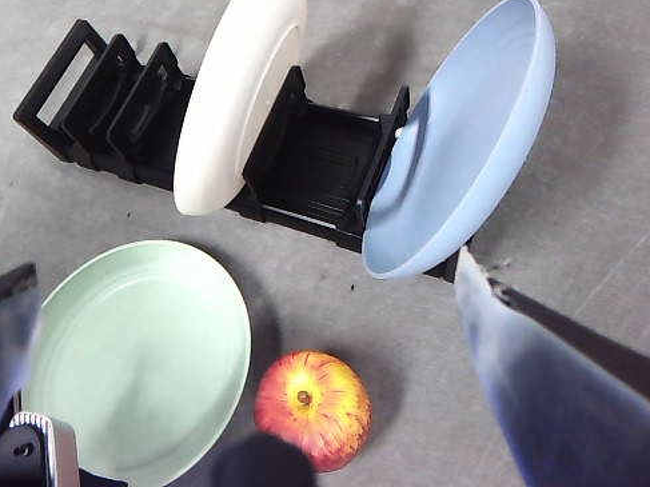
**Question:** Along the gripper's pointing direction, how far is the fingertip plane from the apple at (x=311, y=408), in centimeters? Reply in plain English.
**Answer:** In the gripper's forward direction, the gap from the tips to the apple at (x=311, y=408) measures 17.2 cm.

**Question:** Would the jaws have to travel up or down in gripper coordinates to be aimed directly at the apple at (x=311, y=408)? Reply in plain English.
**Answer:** In the gripper's own frame, pointing straight at the apple at (x=311, y=408) requires the gripper to move down.

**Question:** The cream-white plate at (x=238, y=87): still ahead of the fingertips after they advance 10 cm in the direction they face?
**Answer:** yes

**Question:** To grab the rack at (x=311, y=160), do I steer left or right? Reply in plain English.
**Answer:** To grasp the rack at (x=311, y=160), the jaws have to slide right.

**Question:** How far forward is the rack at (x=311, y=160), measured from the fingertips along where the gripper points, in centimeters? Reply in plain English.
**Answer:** In the gripper's forward direction, the gap from the tips to the rack at (x=311, y=160) measures 36.5 cm.

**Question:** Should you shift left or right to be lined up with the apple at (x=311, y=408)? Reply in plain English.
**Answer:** The apple at (x=311, y=408) lies to the gripper's right.

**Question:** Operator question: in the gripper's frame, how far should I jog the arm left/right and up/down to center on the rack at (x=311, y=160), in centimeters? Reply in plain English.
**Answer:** In the gripper's frame, pointing the fingers straight at the rack at (x=311, y=160) calls for a shift of 5.0 cm to the right and 11.0 cm down.

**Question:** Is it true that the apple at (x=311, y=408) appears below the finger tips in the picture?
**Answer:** Yes.

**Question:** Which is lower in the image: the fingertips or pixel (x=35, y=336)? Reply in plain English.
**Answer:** Pixel (x=35, y=336) is lower in the image.

